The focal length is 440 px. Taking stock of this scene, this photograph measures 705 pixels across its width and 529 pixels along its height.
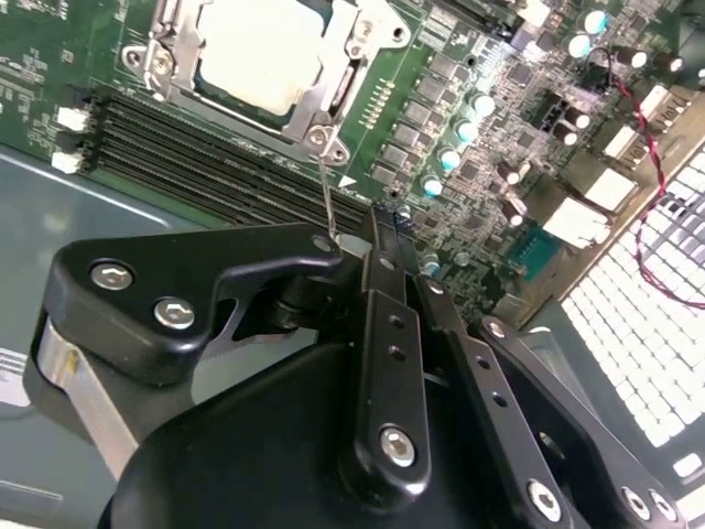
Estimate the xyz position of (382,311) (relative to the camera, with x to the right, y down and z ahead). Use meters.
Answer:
(0.007, 0.010, 0.093)

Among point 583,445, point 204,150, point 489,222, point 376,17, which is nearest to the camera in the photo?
point 583,445

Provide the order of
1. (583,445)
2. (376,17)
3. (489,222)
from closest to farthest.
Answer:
(583,445)
(376,17)
(489,222)

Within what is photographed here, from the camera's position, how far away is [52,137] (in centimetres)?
19.7

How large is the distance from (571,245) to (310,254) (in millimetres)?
151

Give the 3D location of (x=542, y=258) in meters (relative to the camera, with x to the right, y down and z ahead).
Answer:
(0.095, -0.002, 0.217)

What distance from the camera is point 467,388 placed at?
0.08m

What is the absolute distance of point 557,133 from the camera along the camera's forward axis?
0.19 meters

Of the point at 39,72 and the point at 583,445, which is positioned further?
the point at 39,72

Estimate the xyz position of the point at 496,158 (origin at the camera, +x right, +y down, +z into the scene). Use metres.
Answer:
(0.067, -0.048, 0.201)

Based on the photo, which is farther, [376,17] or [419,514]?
[376,17]

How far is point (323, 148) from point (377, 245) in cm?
8.1

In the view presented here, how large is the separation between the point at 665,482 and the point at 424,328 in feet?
0.31

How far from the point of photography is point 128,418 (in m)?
0.06

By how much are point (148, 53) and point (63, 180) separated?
0.243 feet

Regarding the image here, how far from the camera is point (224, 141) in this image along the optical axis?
7.72 inches

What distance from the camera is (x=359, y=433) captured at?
0.203 feet

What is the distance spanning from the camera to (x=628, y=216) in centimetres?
18.0

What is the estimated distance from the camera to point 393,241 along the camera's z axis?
13.8 centimetres

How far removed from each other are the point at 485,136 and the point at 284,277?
134mm

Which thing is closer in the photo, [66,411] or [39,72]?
[66,411]

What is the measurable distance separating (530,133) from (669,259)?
0.08 m

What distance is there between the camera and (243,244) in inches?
3.81
